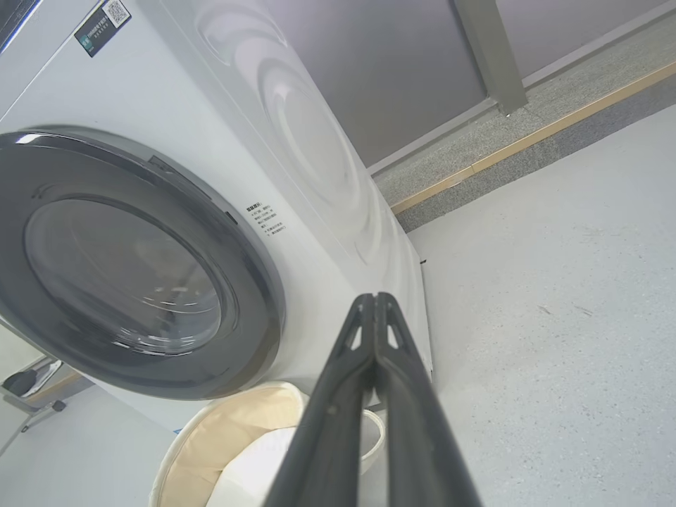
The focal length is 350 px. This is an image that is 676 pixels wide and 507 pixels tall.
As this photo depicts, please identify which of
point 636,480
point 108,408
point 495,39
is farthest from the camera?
point 108,408

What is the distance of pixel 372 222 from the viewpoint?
705mm

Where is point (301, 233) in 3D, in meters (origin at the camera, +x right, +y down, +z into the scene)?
(-0.048, -0.026, 0.467)

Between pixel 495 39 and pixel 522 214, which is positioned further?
pixel 495 39

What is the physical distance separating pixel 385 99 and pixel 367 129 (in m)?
0.125

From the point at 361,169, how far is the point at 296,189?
1.109 ft

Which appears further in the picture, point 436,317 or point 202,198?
point 436,317

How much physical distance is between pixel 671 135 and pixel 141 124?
1146 mm

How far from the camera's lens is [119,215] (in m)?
0.495

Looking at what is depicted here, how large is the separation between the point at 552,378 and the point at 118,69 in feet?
2.389

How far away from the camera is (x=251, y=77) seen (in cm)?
49.4

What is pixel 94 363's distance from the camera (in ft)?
2.084

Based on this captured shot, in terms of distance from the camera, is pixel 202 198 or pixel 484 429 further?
pixel 484 429

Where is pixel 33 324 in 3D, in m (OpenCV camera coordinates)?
(-0.494, 0.116, 0.602)

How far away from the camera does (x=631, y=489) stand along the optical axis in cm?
37.7

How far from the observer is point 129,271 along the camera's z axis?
58.4cm

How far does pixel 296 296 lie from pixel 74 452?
59.25 inches

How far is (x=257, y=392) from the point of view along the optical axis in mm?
647

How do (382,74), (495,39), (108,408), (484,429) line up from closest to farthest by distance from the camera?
(484,429) < (495,39) < (382,74) < (108,408)

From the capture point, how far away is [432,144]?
125.0cm

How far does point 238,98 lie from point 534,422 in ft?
2.055

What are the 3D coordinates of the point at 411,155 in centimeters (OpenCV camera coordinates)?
(27.2, -36.4, 126.5)

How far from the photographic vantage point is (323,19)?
1.118 meters
